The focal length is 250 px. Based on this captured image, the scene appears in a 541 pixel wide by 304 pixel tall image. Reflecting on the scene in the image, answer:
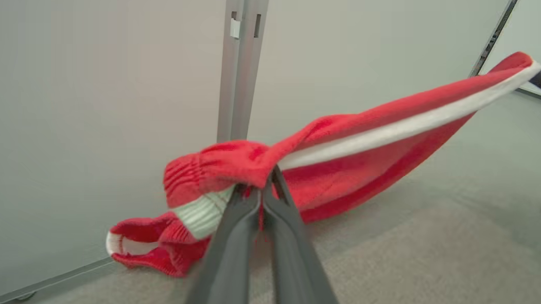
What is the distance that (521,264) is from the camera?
231 mm

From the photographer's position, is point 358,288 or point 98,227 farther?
point 98,227

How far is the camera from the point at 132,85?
31.7cm

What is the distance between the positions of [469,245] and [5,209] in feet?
1.824

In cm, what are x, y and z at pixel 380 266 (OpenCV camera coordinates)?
(8.8, 9.2, 20.4)

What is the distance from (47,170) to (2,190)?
0.195ft

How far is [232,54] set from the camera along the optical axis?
37.9 cm

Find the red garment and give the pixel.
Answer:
(371, 143)

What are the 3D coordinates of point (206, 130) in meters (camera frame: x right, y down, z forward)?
(-0.110, -0.038, 0.422)

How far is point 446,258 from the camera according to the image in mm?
223

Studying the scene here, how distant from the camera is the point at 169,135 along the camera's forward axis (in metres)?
0.385

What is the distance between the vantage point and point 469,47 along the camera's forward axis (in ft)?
2.612

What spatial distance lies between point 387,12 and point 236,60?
0.356 meters

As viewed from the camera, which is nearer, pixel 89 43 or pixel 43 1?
pixel 43 1

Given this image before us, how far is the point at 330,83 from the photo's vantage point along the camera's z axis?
1.785 feet

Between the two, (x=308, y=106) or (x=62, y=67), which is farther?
(x=308, y=106)

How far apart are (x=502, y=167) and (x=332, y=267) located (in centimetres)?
46.2

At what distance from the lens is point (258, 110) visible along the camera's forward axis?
0.471m
